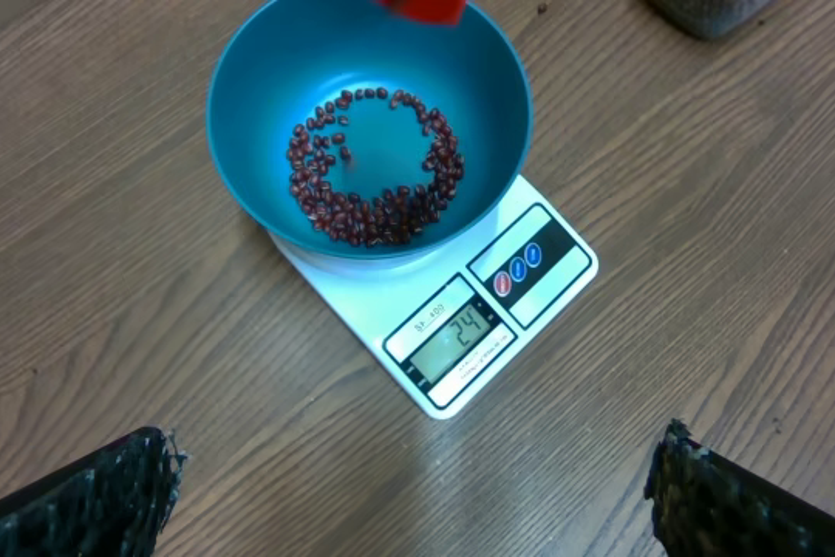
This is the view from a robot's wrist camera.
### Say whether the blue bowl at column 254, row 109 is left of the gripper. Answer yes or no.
yes

